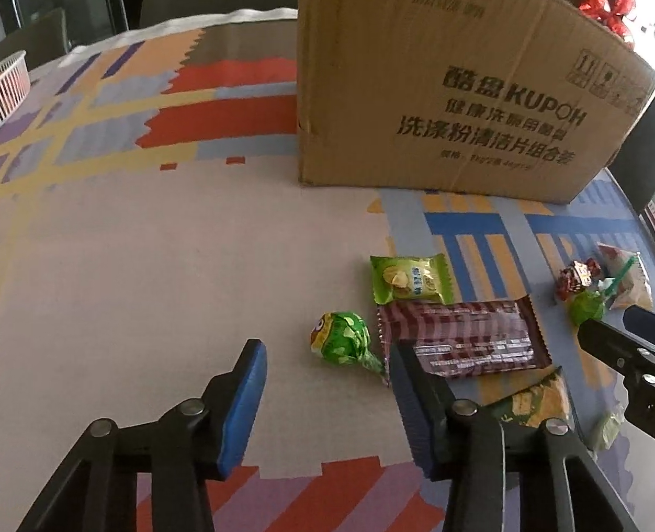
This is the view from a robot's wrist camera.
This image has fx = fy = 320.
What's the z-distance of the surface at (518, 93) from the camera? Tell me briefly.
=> 12.8 cm or so.
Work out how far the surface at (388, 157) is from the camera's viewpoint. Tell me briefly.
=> It's about 17.5 cm away.
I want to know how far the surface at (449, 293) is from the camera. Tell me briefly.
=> It's 15.7 cm away.
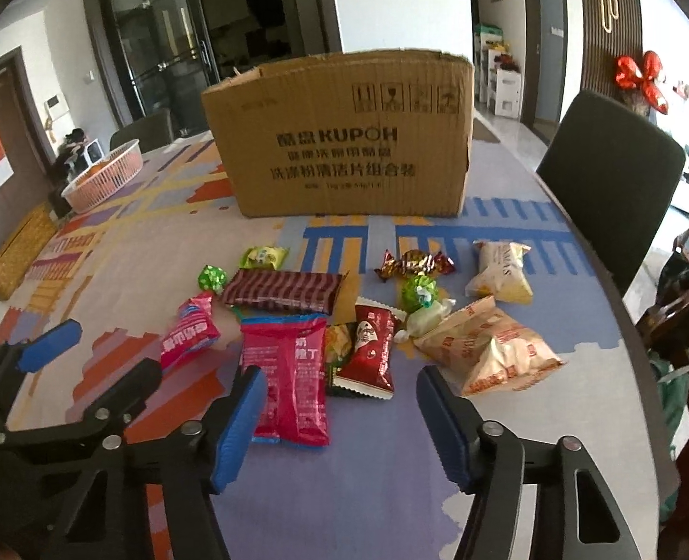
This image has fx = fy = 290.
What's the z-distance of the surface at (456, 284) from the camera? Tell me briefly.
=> 21.3 cm or so.
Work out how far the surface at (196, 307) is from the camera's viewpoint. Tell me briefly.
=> It's about 19.6 cm away.
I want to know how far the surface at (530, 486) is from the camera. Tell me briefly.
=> It's 10.8 cm away.
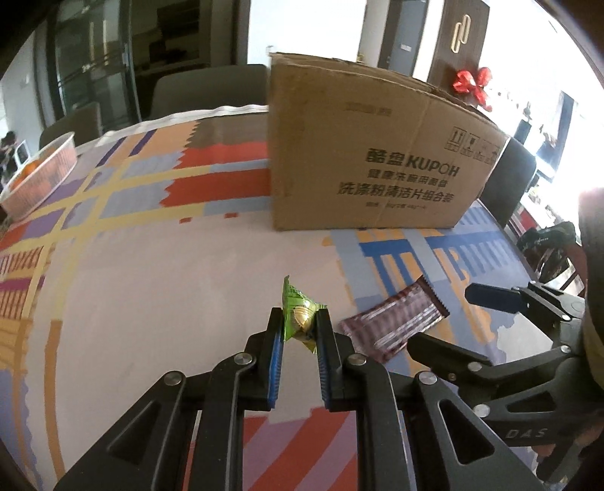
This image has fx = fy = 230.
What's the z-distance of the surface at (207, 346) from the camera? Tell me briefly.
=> 14.6 cm or so.
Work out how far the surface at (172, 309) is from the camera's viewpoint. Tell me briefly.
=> It's about 16.0 cm away.
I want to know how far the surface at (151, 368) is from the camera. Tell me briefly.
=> It's 12.9 cm away.
